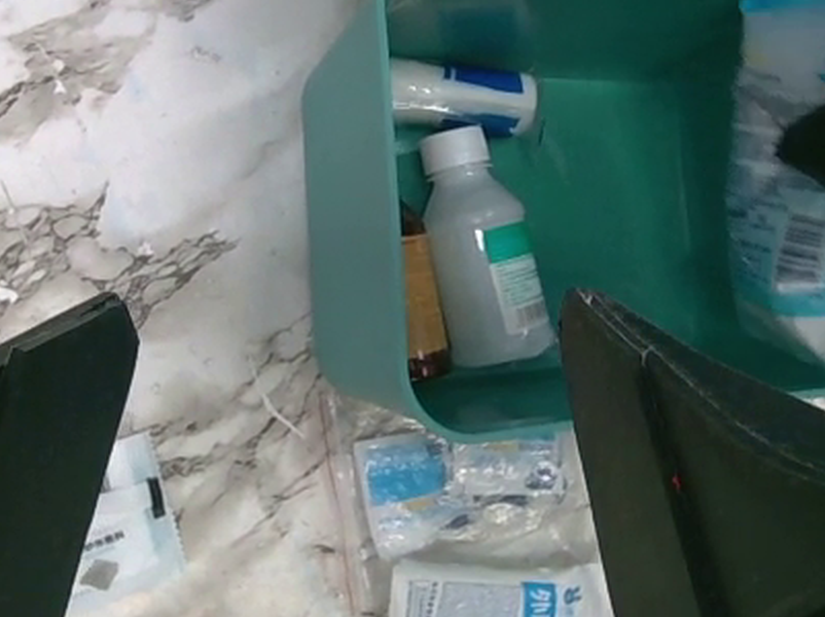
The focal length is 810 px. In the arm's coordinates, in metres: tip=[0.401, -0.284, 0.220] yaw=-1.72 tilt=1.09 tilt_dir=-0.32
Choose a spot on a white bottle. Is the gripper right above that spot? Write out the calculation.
White bottle: pixel (492, 301)
Where the gripper would land: (210, 337)
Error right in the picture ≈ 0.107 m
Error up in the picture ≈ 0.014 m
Picture right, in the arm's axes = (cos(yaw), sin(yaw)) = (cos(-1.72), sin(-1.72)) = (-0.149, -0.989)
Picture up, in the arm's axes = (-sin(yaw), cos(yaw)) = (0.989, -0.149)
Move = error right × picture right + error up × picture up = 0.107 × (-0.149, -0.989) + 0.014 × (0.989, -0.149) = (-0.002, -0.108) m
Target = tip + move = (0.401, -0.284) + (-0.002, -0.108) = (0.399, -0.392) m
Distance to move = √((-0.002)² + (-0.108)²) = 0.108 m
Lined up (within 0.02 m)? 0.108 ≥ 0.02, so no
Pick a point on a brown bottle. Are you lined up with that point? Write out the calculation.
Brown bottle: pixel (428, 346)
Where the gripper would land: (210, 337)
Error right in the picture ≈ 0.080 m
Error up in the picture ≈ -0.004 m
Picture right, in the arm's axes = (cos(yaw), sin(yaw)) = (cos(-1.72), sin(-1.72)) = (-0.149, -0.989)
Picture up, in the arm's axes = (-sin(yaw), cos(yaw)) = (0.989, -0.149)
Move = error right × picture right + error up × picture up = 0.080 × (-0.149, -0.989) + (-0.004) × (0.989, -0.149) = (-0.016, -0.079) m
Target = tip + move = (0.401, -0.284) + (-0.016, -0.079) = (0.385, -0.363) m
Distance to move = √((-0.016)² + (-0.079)²) = 0.081 m
Lined up (within 0.02 m)? 0.081 ≥ 0.02, so no
